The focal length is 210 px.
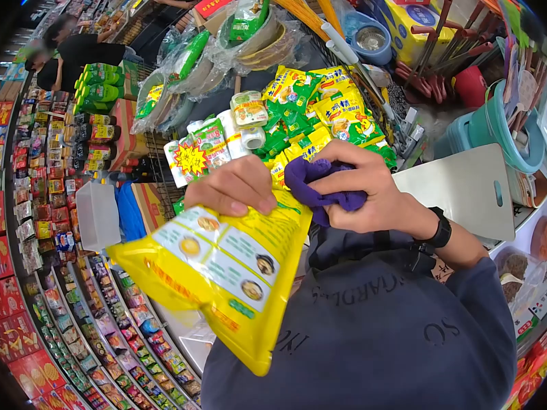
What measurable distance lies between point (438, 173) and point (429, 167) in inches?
2.08

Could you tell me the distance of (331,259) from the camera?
407 millimetres

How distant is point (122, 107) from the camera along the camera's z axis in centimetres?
70.6

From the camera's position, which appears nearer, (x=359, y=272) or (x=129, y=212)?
(x=359, y=272)

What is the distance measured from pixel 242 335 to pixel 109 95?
1.090 metres

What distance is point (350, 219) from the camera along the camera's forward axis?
20.8cm

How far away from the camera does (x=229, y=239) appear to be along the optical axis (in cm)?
14.0

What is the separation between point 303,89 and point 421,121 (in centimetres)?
97.6

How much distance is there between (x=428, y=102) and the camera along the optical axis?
895mm

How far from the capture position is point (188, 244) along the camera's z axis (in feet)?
0.433

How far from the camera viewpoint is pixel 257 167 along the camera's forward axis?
0.192 meters

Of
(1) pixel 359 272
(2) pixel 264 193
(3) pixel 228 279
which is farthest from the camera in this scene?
(1) pixel 359 272

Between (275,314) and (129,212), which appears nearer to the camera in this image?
(275,314)

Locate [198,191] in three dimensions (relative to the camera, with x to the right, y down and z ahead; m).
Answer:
(-0.061, -0.011, 0.163)

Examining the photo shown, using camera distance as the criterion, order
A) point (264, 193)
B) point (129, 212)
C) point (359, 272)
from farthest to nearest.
point (129, 212)
point (359, 272)
point (264, 193)

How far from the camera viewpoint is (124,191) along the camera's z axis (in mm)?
753

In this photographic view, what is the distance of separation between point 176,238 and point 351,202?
0.551 ft

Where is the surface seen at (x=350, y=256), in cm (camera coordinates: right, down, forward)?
(14.8, 10.0, 37.7)

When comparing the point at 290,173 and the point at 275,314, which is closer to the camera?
the point at 275,314

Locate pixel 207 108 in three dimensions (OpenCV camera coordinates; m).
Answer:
(-0.287, -0.425, 0.819)

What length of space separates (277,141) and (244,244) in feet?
1.925

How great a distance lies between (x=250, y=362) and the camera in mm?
106

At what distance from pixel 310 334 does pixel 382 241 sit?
0.802ft
